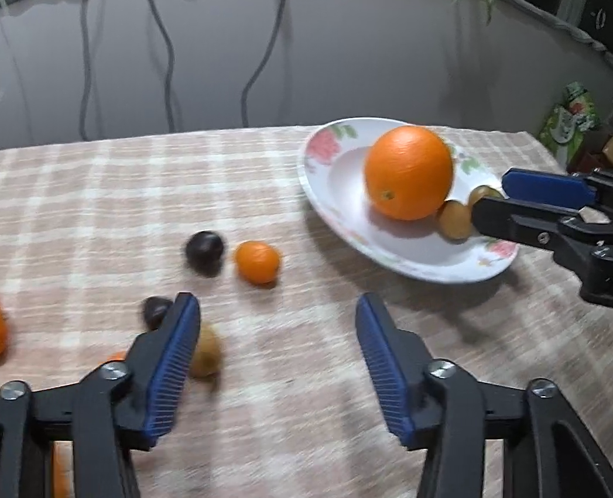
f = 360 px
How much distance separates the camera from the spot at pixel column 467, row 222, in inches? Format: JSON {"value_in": 9.6}
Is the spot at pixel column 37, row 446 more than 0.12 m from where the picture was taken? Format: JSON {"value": false}
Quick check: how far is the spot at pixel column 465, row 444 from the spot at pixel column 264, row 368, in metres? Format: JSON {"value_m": 0.133}
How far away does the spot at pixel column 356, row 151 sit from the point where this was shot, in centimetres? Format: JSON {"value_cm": 28.7}
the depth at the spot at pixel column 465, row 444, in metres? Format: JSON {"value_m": 0.056}
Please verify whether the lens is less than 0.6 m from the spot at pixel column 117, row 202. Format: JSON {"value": true}
